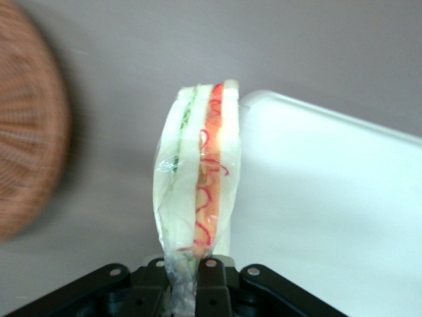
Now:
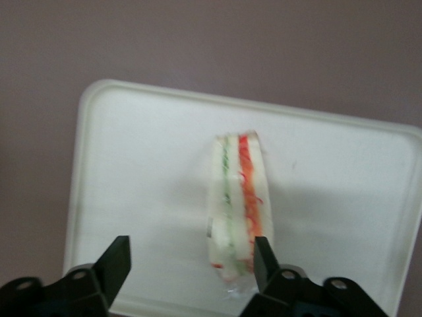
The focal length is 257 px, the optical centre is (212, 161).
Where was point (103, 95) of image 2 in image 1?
[263, 106]
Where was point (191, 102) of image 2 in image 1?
[344, 125]
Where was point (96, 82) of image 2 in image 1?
[257, 92]
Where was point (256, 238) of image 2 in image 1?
on the gripper
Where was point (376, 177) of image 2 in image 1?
out of view
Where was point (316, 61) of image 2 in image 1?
out of view
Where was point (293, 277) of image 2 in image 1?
on the gripper
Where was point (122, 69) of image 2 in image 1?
[285, 83]
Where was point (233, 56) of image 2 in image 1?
[391, 89]
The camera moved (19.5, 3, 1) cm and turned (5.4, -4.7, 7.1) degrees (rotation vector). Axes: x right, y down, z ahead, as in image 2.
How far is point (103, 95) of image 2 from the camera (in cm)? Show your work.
Match in image 1: (263, 106)
Lens distortion: small
Corrected for the turn = (263, 106) rotated by (-5.4, 4.7, -7.1) degrees = (278, 123)
Shift in x = 278 - 103 = 175 px
Pixels from centre = 278 - 212 = 66 px
Depth = (focal length · move right - pixels from centre · move ahead) / shift = (257 · 19.5 - 66 · 1) / 175 = (5011.5 - 66) / 175 = 4945.5 / 175 = 28.3 cm
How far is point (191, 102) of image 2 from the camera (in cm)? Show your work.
Match in image 1: (344, 125)
Lens distortion: small
Corrected for the turn = (344, 125) rotated by (-5.4, 4.7, -7.1) degrees = (366, 130)
Shift in x = 366 - 191 = 175 px
Pixels from centre = 366 - 212 = 154 px
Depth = (focal length · move right - pixels from centre · move ahead) / shift = (257 · 19.5 - 154 · 1) / 175 = (5011.5 - 154) / 175 = 4857.5 / 175 = 27.8 cm
